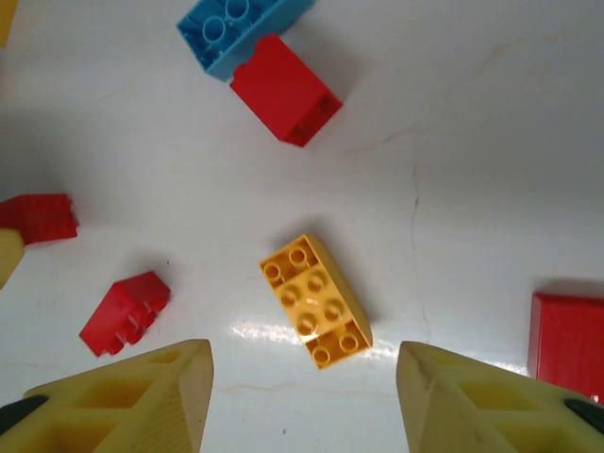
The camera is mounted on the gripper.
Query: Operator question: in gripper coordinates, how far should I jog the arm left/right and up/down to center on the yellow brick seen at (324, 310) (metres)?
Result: It's 0.009 metres to the right and 0.045 metres down.
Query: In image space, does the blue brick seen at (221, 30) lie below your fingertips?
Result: No.
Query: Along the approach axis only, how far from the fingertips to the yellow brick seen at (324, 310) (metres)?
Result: That'd be 0.073 metres.
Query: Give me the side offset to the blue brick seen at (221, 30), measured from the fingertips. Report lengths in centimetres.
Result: 4.3 centimetres to the left, more or less.
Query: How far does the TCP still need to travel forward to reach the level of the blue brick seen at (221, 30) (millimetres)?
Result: I'd say 143 millimetres.
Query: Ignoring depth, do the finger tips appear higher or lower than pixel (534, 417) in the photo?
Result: The finger tips are higher in the photo.
